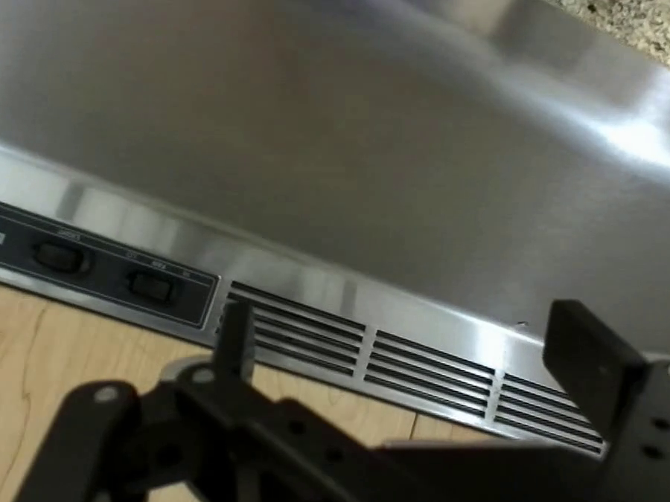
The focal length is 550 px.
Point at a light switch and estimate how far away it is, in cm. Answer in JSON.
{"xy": [59, 258], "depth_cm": 27.6}
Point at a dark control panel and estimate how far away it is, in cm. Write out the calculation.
Location: (110, 271)
Edge pixels: (54, 285), (73, 227)
Size in pixels = √((73 - 54)² + (285 - 227)²) = 61 px
True size ≈ 3.1 cm
Distance = focal length × true size / size in pixels = 550 × 3.1 / 61 = 28.0 cm
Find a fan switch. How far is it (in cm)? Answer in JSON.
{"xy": [150, 286], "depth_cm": 28.5}
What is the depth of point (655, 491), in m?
0.075
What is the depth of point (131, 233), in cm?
28.8
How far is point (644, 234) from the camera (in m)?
0.232
